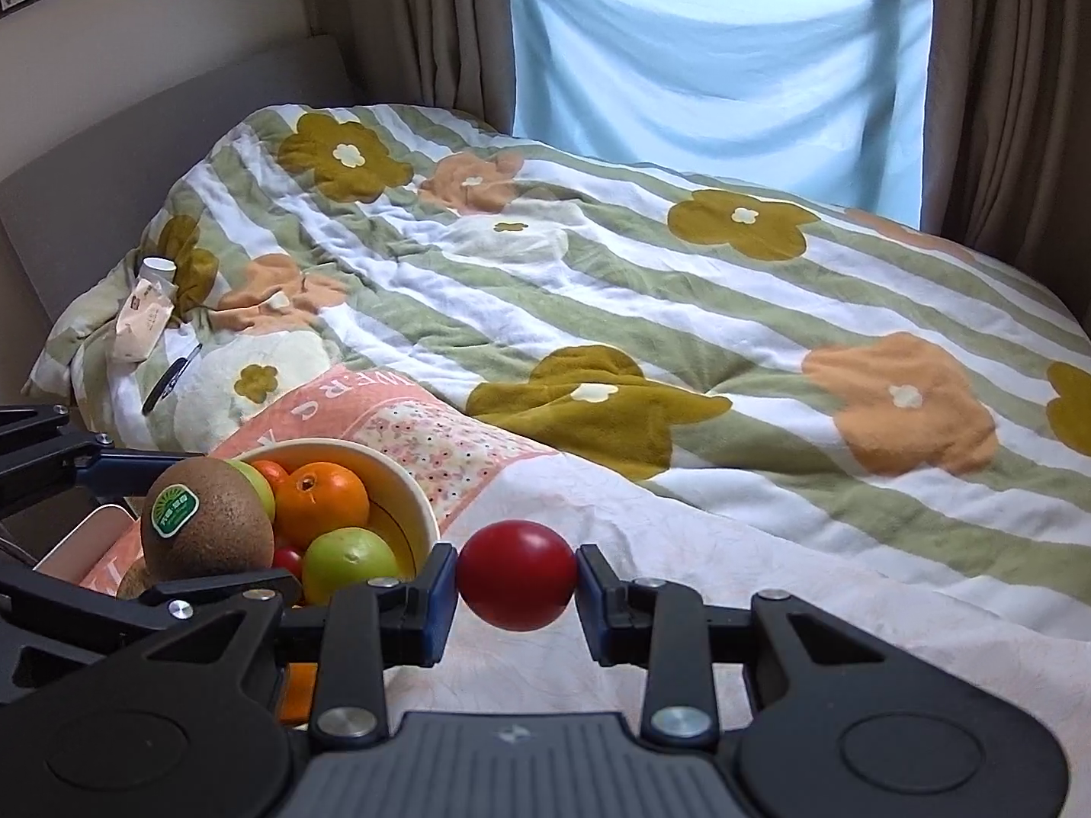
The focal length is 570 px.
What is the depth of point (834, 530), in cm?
50.4
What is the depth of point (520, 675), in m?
0.260
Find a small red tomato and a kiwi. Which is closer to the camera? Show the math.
Small red tomato: at (518, 587), depth ≈ 12.9 cm
Kiwi: at (206, 518), depth ≈ 15.9 cm
Depths: 12.9 < 15.9
Answer: small red tomato
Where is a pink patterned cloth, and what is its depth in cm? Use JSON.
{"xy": [428, 434], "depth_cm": 38.6}
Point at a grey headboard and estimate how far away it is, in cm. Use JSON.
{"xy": [123, 176], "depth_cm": 97.3}
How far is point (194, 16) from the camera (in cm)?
101.9
